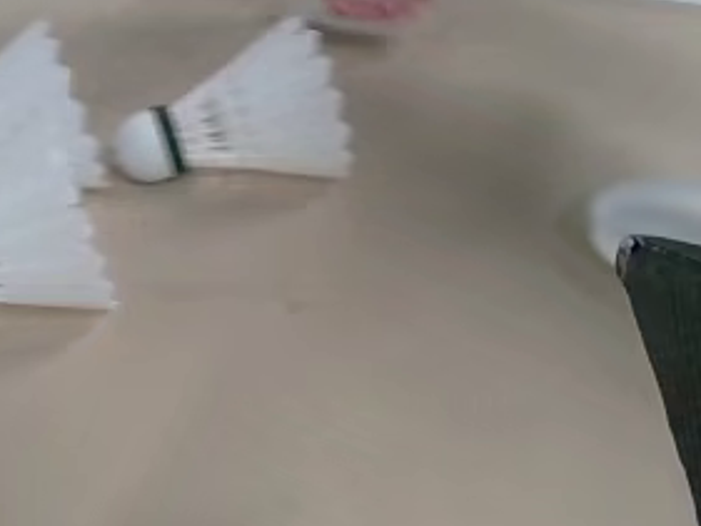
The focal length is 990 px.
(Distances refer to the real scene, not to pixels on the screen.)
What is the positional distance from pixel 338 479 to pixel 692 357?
14.6 cm

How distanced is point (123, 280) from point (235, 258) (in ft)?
0.122

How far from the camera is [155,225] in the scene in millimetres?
326

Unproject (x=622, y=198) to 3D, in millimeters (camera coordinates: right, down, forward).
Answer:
(95, -23, 358)

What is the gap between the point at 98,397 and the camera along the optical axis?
250mm

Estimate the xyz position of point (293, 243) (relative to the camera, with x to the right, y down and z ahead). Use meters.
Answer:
(-0.019, -0.007, 0.324)

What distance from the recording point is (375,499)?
22.7cm

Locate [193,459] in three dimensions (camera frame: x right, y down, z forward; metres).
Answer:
(-0.037, 0.046, 0.233)

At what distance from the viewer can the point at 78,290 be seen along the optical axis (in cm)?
27.5

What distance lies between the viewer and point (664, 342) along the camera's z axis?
10.2 cm

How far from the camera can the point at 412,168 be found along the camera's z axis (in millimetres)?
378

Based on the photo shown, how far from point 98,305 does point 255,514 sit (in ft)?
0.292

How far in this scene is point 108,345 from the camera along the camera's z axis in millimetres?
269

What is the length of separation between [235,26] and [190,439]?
0.289m

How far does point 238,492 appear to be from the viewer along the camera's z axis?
8.88 inches

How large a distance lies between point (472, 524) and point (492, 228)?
0.140 meters

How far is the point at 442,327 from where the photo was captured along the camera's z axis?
289 mm

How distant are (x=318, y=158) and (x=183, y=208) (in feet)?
0.168
